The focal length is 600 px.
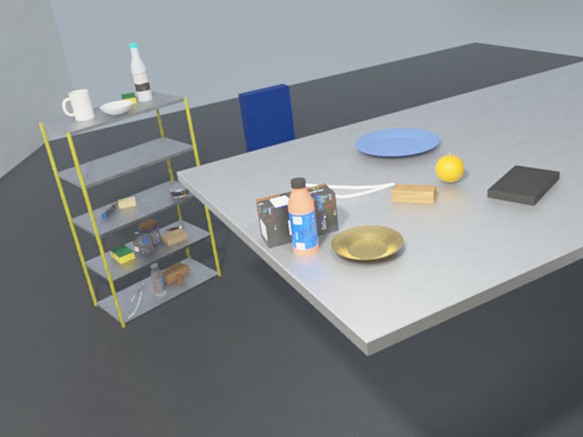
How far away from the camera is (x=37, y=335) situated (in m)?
2.59

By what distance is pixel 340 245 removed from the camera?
48.32 inches

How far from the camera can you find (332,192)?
1.27 m

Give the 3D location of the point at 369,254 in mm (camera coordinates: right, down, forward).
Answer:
(155, 72, 1198)

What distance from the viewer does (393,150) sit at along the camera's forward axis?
1.72 m

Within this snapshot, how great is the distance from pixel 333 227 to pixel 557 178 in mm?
559

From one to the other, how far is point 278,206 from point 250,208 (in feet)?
0.80

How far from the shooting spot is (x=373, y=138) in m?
1.82

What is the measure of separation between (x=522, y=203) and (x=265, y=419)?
3.730 ft

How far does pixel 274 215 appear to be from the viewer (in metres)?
1.25

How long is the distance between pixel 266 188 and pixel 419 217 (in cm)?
43.7

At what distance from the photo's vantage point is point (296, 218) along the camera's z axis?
3.924 ft

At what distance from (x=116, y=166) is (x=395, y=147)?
1258 mm

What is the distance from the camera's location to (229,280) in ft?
9.27

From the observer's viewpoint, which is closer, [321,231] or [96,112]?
[321,231]

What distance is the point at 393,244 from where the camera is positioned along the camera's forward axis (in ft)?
3.97

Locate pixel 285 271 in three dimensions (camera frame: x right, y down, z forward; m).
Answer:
(-0.011, 0.106, 1.193)

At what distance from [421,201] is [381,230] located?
0.18 m

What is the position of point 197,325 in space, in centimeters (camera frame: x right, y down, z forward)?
(-39.4, 44.9, 252.4)
